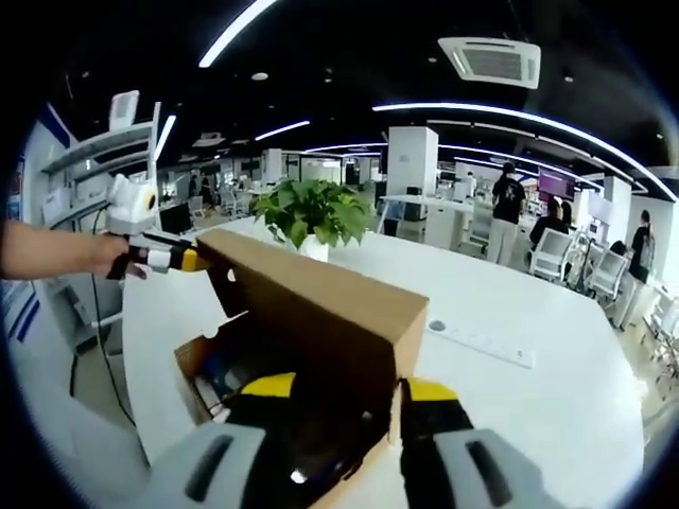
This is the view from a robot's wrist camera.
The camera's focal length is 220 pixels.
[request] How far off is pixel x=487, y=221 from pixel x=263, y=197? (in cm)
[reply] 287.0 cm.
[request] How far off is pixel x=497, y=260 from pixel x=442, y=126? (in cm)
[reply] 420.0 cm.
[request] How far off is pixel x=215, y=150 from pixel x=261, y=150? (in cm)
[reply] 148.8 cm.
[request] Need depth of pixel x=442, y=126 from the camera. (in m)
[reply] 4.464 m.
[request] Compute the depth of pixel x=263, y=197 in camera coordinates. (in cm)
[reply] 63.4 cm.
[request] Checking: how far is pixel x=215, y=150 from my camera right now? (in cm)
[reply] 497.7 cm.
